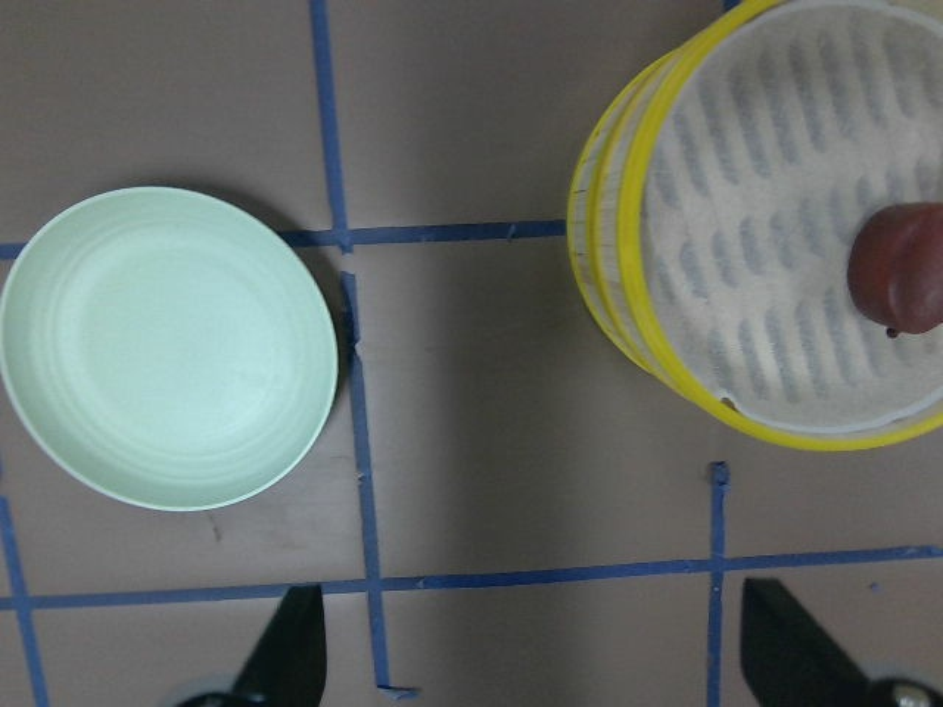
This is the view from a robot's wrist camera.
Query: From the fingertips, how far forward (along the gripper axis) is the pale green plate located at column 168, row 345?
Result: roughly 0.28 m
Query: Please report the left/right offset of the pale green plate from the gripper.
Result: 0.21 m to the left
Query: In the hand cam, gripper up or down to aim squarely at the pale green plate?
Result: up
